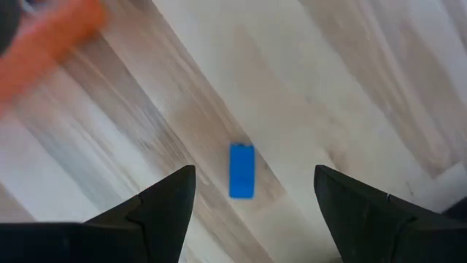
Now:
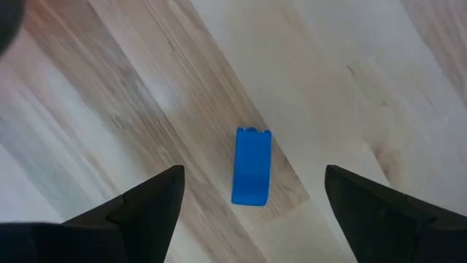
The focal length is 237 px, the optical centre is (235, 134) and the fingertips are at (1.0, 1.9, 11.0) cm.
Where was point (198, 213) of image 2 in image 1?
[204, 207]
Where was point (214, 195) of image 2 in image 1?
[215, 193]
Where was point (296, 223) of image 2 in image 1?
[278, 212]
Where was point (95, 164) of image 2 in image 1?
[128, 175]
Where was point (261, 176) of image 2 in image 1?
[248, 177]
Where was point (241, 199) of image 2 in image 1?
[236, 195]
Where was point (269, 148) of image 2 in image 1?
[253, 157]
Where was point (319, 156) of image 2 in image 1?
[290, 158]
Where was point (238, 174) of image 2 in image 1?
[233, 177]
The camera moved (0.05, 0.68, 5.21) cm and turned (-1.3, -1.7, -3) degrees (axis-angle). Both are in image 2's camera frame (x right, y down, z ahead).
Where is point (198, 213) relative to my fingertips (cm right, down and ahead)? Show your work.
Match in image 1: (204, 207)
Lens distortion: small, but the shift is too small to rely on once the turn is undone
Estimated depth ~ 14.0 cm
Right of the camera = (x - centre x) * depth / focal length = (198 - 235) * 14.0 / 237 = -2.2 cm
Down from the camera = (y - centre y) * depth / focal length = (213 - 134) * 14.0 / 237 = 4.7 cm
Offset = (right, down, depth) - fingertips = (-2.2, 4.7, 14.0) - (1.0, 1.9, 11.0) = (-3.2, 2.8, 3.0) cm
Would closing now pinch that exact spot? no
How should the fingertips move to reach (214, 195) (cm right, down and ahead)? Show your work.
Match in image 1: (215, 193)
Lens distortion: small
With the camera's turn undone = (215, 193) rotated by (1.3, 1.7, 3) degrees = (219, 186)
Shift in y = 186 - 195 = -9 px, too small to triangulate
Estimated depth ~ 13.8 cm
Right of the camera = (x - centre x) * depth / focal length = (214 - 235) * 13.8 / 237 = -1.2 cm
Down from the camera = (y - centre y) * depth / focal length = (195 - 134) * 13.8 / 237 = 3.6 cm
Offset = (right, down, depth) - fingertips = (-1.2, 3.6, 13.8) - (1.0, 1.9, 11.0) = (-2.2, 1.7, 2.8) cm
Would closing now pinch that exact spot? no
